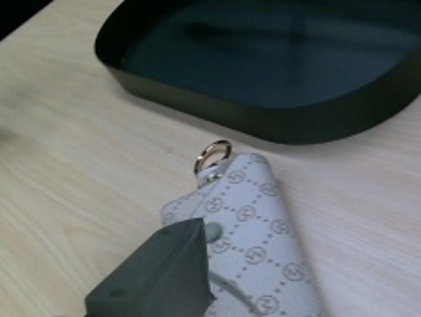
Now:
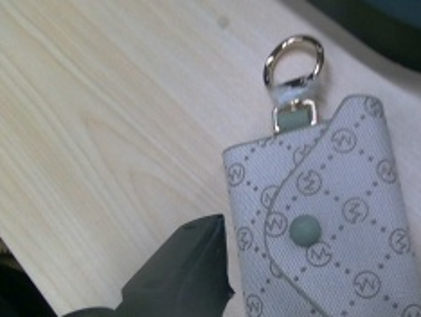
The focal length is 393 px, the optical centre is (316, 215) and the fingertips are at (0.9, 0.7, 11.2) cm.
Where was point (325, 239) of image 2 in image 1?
[224, 235]
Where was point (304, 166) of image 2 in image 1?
[210, 196]
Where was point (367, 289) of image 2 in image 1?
[256, 257]
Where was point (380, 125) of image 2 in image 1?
[264, 166]
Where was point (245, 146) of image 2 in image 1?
[175, 202]
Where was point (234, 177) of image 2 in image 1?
[167, 222]
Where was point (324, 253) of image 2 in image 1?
[224, 243]
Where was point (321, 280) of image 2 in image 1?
[222, 260]
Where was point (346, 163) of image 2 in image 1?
[238, 188]
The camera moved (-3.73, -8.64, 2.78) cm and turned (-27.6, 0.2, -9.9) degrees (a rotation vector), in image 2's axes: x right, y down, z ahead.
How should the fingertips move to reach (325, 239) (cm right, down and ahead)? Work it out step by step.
Match in image 1: (224, 235)
Lens distortion: small
Corrected for the turn = (224, 235) rotated by (27.6, -0.2, 9.9) degrees = (228, 16)
Disparity in y = 16 - 239 = -223 px
Pixels from centre = 16 - 215 = -199 px
Depth = (focal length * move down - pixels from centre * move ahead) / disparity = (393 * (-8.64) - (-199) * 2.78) / (-223) = (-3395.52 - (-553.22)) / (-223) = -2842.3 / (-223) = 12.7 cm
Right of the camera = (x - centre x) * depth / focal length = (325 - 316) * 12.7 / 393 = 0.3 cm
Down from the camera = (y - centre y) * depth / focal length = (239 - 215) * 12.7 / 393 = 0.8 cm
From the fingertips = (right, down, depth) - fingertips = (0.3, 0.8, 12.7) - (0.9, 0.7, 11.2) = (-0.6, 0.1, 1.5) cm
Between the fingers? maybe
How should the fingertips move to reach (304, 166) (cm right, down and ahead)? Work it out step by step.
Match in image 1: (210, 196)
Lens distortion: small
Corrected for the turn = (210, 196) rotated by (27.6, -0.2, 9.9) degrees = (214, -38)
Disparity in y = -38 - 166 = -204 px
Pixels from centre = -38 - 215 = -253 px
Depth = (focal length * move down - pixels from centre * move ahead) / disparity = (393 * (-8.64) - (-253) * 2.78) / (-204) = (-3395.52 - (-703.34)) / (-204) = -2692.18 / (-204) = 13.2 cm
Right of the camera = (x - centre x) * depth / focal length = (304 - 316) * 13.2 / 393 = -0.4 cm
Down from the camera = (y - centre y) * depth / focal length = (166 - 215) * 13.2 / 393 = -1.6 cm
From the fingertips = (right, down, depth) - fingertips = (-0.4, -1.6, 13.2) - (0.9, 0.7, 11.2) = (-1.3, -2.3, 2.0) cm
Between the fingers? no
